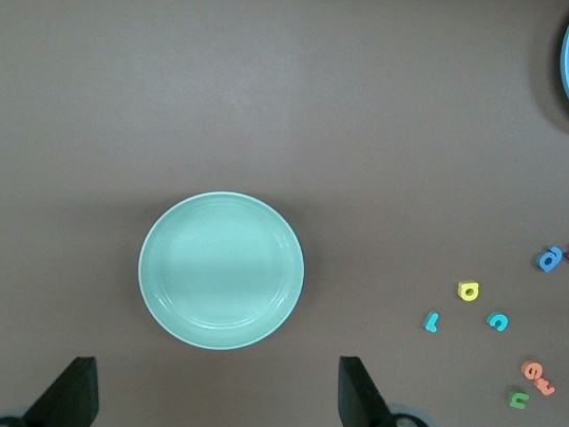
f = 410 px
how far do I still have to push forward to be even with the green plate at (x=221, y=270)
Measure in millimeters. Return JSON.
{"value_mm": 346}
